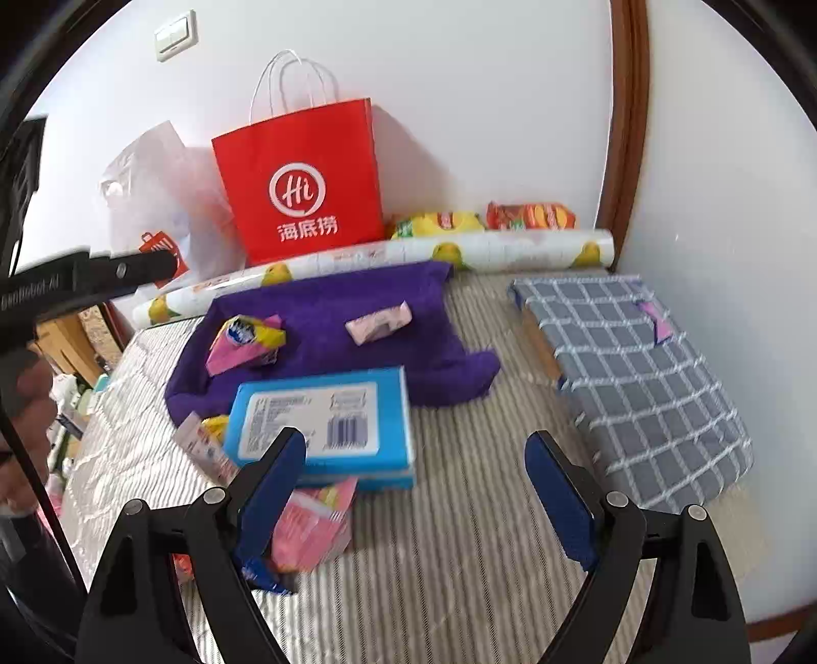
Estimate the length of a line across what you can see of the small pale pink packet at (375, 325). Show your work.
Real size ~ 7.7 cm
Edge pixels: (350, 334), (411, 313)
Size in the image = sqrt((411 - 350)**2 + (334 - 313)**2) = 65 px
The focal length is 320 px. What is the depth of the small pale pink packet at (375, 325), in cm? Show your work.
Distance from the camera = focal length * real size / size in the image = 320 * 7.7 / 65 = 37.9 cm
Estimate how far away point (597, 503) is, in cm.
6.4
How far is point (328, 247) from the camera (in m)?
0.457
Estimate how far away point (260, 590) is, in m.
0.173
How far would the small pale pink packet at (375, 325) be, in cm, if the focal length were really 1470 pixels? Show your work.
Distance from the camera = focal length * real size / size in the image = 1470 * 7.7 / 65 = 174.1 cm
